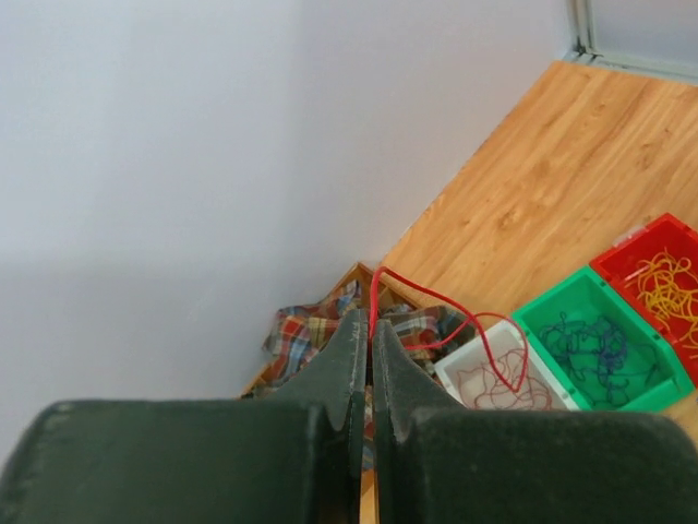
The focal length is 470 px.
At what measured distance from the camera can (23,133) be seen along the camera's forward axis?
0.47 metres

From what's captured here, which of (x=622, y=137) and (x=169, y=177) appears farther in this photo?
(x=622, y=137)

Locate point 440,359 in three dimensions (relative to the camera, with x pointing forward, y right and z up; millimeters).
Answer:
(641, 126, -134)

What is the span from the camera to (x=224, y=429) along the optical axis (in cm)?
3.4

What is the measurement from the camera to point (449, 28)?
2.391ft

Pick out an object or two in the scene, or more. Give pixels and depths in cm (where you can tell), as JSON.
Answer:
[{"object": "thin red cable", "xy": [444, 298]}, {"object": "white bin", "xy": [468, 356], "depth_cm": 62.1}]

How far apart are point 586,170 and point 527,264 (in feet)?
0.64

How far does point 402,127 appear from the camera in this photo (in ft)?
2.48

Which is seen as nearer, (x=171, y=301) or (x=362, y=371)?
(x=362, y=371)

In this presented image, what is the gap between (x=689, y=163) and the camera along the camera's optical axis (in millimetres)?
677

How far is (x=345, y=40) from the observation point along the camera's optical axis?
63.2 centimetres

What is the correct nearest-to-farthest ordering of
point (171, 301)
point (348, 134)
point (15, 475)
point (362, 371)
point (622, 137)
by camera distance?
point (15, 475)
point (362, 371)
point (171, 301)
point (348, 134)
point (622, 137)

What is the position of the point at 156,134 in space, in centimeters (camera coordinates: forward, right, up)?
(54.4, -21.8, 14.4)

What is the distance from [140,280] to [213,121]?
0.22 meters

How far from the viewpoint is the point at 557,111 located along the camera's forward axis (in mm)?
847

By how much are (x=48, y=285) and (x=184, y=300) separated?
0.16 metres

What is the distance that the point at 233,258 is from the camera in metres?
0.68

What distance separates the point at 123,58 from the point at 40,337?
333 millimetres
